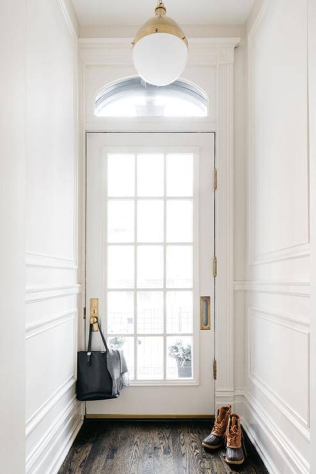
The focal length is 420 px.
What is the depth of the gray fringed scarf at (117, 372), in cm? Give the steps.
Opposite edges: (110, 348), (118, 395)
Actual span ≈ 31.3 cm
Span in pixels = √((118 - 110)² + (395 - 348)²) = 48 px
Distance from the camera = focal length · actual span / span in pixels = 420 · 31.3 / 48 = 273.9 cm
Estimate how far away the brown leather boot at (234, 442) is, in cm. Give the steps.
Opposite edges: (234, 413), (234, 465)
Actual span ≈ 29.1 cm
Span in pixels = 465 - 413 = 52 px
Distance from the camera = focal length · actual span / span in pixels = 420 · 29.1 / 52 = 235.0 cm
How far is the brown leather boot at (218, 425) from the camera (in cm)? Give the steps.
Opposite edges: (230, 405), (209, 449)
Actual span ≈ 29.5 cm
Span in pixels = √((230 - 209)² + (449 - 405)²) = 49 px
Distance from the camera = focal length · actual span / span in pixels = 420 · 29.5 / 49 = 252.9 cm
